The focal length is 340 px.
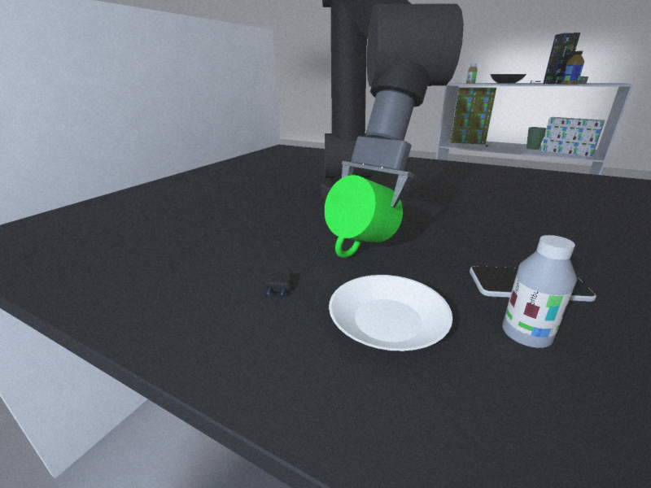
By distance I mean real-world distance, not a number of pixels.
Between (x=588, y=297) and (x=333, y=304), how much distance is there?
13.23 inches

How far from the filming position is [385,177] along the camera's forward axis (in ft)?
3.224

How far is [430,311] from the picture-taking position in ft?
1.348

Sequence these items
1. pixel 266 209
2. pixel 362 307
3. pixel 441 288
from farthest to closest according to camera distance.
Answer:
1. pixel 266 209
2. pixel 441 288
3. pixel 362 307

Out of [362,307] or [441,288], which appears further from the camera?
[441,288]

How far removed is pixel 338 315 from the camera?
0.398 m

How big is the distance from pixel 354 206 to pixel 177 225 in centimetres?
39.9

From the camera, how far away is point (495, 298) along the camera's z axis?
45.1cm

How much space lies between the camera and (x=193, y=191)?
885mm

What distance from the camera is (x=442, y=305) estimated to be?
40.7 cm

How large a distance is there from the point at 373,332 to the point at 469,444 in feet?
0.473

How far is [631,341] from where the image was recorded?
0.378 m

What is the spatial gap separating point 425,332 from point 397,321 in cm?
3.6

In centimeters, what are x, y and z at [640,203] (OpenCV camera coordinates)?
(71.9, -9.2, 76.8)

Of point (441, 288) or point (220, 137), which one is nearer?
point (441, 288)

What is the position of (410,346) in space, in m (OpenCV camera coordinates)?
(0.088, 0.106, 0.347)

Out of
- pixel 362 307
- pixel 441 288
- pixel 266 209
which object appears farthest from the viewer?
pixel 266 209

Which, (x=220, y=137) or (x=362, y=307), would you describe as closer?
(x=362, y=307)

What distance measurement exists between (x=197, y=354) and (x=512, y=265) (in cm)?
47.0

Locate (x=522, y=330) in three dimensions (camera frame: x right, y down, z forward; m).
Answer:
(0.217, 0.095, 0.370)

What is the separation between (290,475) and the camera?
0.265m

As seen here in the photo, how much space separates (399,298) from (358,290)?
0.054 metres

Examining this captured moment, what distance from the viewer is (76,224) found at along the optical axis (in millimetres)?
697
